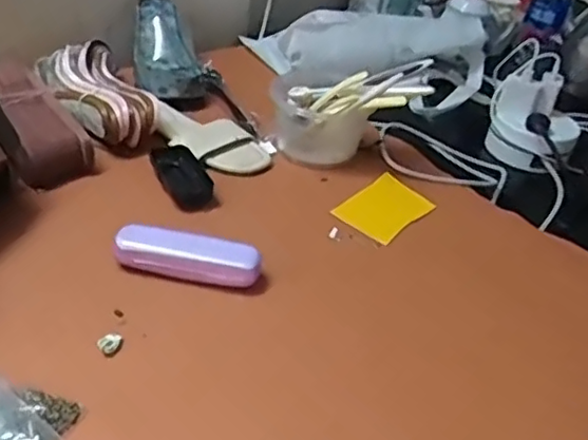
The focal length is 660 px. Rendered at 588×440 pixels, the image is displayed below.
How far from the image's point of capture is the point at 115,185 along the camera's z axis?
0.756 metres

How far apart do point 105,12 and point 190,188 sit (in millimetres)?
412

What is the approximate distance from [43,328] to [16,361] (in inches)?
1.55

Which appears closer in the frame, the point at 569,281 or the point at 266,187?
the point at 569,281

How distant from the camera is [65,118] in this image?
2.550 feet

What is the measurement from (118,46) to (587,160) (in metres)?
0.707

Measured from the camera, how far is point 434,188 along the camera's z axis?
0.813 meters

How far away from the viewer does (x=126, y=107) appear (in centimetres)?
79.9

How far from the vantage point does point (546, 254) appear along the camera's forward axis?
67.8 cm

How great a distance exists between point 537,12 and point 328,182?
0.375 m

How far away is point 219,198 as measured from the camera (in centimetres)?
74.9

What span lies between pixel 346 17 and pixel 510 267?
0.527 meters

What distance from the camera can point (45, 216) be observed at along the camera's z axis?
0.706 meters

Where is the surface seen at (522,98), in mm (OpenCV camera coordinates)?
(283, -152, 866)

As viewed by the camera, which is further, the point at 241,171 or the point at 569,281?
the point at 241,171

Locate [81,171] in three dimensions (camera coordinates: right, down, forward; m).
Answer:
(-0.249, -0.057, 0.756)

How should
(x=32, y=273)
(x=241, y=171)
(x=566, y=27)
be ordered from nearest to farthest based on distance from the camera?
(x=32, y=273) < (x=241, y=171) < (x=566, y=27)

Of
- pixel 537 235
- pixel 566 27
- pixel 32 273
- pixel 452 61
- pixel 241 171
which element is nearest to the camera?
pixel 32 273

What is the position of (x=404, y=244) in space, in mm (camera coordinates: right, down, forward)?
(117, 26, 727)

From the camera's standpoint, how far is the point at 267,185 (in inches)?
30.79

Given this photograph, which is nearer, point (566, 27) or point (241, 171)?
point (241, 171)

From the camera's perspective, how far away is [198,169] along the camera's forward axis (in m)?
0.776

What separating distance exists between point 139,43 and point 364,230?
46.5cm
